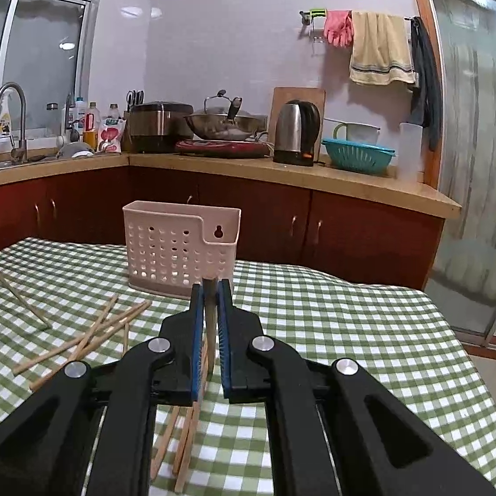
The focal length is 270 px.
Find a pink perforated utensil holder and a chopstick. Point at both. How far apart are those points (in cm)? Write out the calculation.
Pink perforated utensil holder: at (176, 244), depth ≈ 41.5 cm
Chopstick: at (135, 310), depth ≈ 39.6 cm
Difference in the image plane ≈ 12.1 cm
Depth difference = 41.5 − 39.6 = 1.9 cm
Straight-line distance = √(difference in the image plane² + depth difference²) = √(12.1² + 1.9²) = 12.2 cm
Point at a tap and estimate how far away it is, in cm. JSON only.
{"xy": [20, 154], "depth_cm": 100.0}
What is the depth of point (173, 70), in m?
1.508
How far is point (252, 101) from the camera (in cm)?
127.8
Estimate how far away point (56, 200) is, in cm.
81.8
